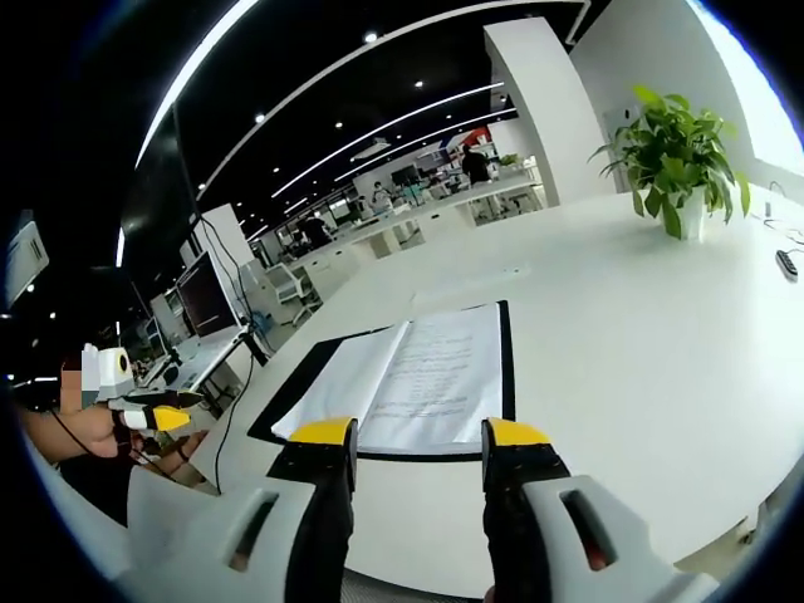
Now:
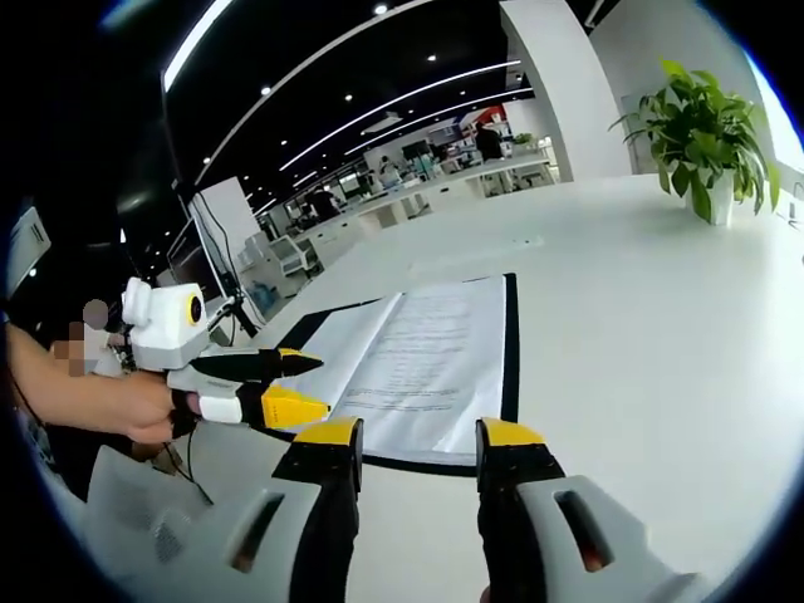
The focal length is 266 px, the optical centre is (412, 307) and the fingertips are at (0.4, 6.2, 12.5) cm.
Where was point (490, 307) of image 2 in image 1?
[488, 330]
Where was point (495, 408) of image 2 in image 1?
[497, 411]
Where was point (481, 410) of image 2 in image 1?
[487, 412]
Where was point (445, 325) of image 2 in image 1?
[451, 348]
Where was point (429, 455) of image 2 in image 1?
[449, 446]
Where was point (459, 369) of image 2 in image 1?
[467, 382]
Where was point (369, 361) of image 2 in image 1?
[390, 380]
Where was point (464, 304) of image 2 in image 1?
[465, 329]
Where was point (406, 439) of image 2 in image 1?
[429, 437]
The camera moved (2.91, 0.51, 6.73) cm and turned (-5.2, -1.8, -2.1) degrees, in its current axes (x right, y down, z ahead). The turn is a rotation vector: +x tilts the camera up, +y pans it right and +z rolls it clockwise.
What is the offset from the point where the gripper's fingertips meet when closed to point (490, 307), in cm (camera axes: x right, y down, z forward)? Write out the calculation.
Match in image 1: (488, 330)
Lens distortion: small
With the camera's turn undone = (488, 330) rotated by (5.2, 1.8, 2.1) degrees = (496, 309)
Parallax in x = 496 - 490 = 6 px, too small to triangulate
Depth ≈ 34.5 cm
Right of the camera ≈ 10.4 cm
Down from the camera ≈ 0.0 cm
From the fingertips = (right, down, depth) - fingertips = (10.4, 0.0, 34.5) - (0.4, 6.2, 12.5) = (10.0, -6.2, 22.0) cm
Between the fingers? no
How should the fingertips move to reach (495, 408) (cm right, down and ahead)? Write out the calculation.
Match in image 1: (497, 411)
Lens distortion: too large to triangulate
Depth ≈ 20.8 cm
Right of the camera ≈ 7.1 cm
Down from the camera ≈ 8.7 cm
From the fingertips = (right, down, depth) - fingertips = (7.1, 8.7, 20.8) - (0.4, 6.2, 12.5) = (6.7, 2.5, 8.3) cm
Between the fingers? no
